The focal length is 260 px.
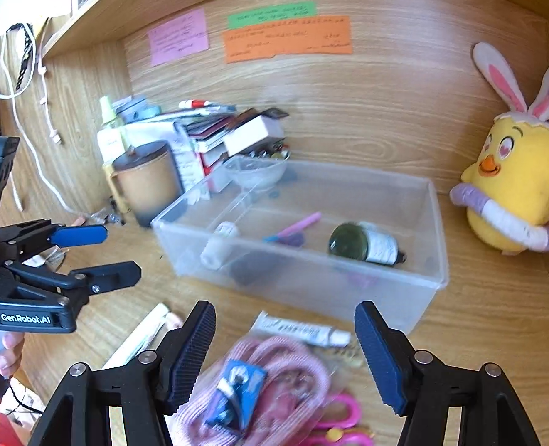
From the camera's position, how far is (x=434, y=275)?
0.515 ft

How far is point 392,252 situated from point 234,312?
154mm

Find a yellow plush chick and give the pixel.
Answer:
[513, 190]

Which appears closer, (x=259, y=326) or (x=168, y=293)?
(x=259, y=326)

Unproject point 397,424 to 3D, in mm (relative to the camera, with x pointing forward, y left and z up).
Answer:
(123, -86, -140)

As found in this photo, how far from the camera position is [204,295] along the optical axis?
0.25 m

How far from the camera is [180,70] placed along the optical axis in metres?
0.41

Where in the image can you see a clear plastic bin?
(392, 299)

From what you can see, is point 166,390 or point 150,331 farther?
point 150,331

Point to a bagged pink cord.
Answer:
(246, 402)

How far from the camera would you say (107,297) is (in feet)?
0.84

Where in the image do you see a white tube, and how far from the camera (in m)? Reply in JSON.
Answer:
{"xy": [305, 332], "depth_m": 0.180}

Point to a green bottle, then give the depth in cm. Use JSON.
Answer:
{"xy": [361, 242], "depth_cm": 18.9}

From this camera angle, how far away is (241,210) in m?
0.36

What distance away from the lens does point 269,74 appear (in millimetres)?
365

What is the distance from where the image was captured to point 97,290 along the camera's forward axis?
0.13m

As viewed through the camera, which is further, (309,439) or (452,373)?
(309,439)

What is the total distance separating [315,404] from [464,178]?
366 mm

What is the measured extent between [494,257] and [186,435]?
0.36 meters

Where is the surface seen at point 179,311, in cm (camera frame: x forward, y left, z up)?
(23.6, 9.6, -8.7)

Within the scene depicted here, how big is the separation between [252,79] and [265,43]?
0.219 ft

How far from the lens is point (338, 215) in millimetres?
327
